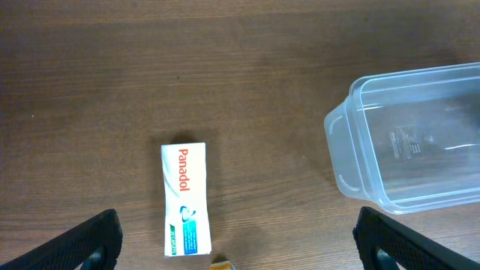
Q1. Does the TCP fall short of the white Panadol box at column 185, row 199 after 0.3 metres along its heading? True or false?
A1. False

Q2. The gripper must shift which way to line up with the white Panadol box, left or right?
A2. left

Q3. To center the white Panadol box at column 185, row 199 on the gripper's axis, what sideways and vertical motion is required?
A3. 0.060 metres left, 0.107 metres down

